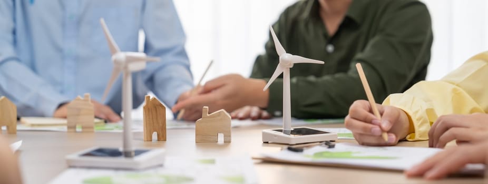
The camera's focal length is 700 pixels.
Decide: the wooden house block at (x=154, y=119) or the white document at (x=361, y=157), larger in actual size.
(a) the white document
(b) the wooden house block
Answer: a
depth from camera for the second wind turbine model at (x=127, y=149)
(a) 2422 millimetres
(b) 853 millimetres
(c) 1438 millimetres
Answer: b
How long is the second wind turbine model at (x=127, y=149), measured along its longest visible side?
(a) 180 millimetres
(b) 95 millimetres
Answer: a
